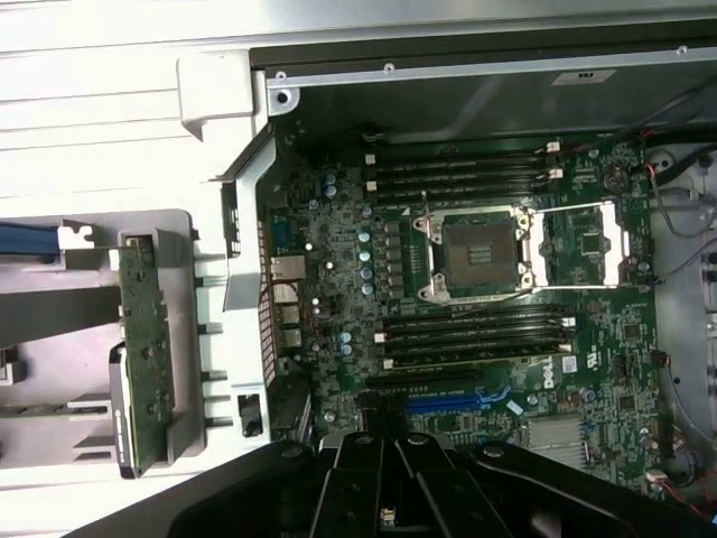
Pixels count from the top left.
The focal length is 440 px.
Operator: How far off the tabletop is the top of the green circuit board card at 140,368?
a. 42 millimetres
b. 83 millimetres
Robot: b
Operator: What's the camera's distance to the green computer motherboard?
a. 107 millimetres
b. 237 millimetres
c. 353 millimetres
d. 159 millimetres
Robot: c
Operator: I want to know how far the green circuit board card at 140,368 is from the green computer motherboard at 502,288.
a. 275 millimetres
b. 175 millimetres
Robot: a
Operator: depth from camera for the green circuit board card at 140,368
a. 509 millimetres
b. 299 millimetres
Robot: b
